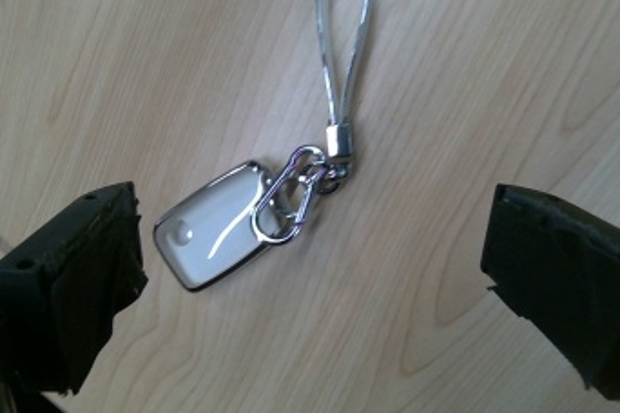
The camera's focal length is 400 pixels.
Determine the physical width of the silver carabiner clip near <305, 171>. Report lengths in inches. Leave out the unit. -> 0.8
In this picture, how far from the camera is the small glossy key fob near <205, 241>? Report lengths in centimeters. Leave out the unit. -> 18.3
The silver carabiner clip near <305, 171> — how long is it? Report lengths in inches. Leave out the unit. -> 1.8
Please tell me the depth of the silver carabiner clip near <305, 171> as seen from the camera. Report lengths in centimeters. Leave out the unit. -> 16.9
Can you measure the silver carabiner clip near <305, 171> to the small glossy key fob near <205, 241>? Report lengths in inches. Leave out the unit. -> 2.2
